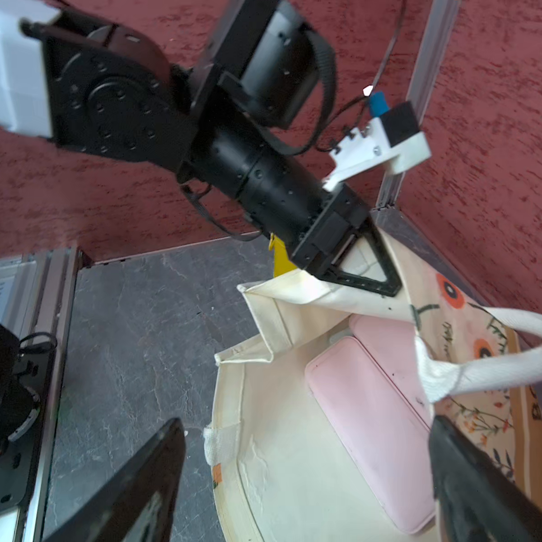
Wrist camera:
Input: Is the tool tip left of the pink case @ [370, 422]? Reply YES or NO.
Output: YES
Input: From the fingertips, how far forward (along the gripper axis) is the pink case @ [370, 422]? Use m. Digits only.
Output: 0.191
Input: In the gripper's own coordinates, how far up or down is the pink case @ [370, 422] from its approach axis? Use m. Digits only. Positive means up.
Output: -0.240
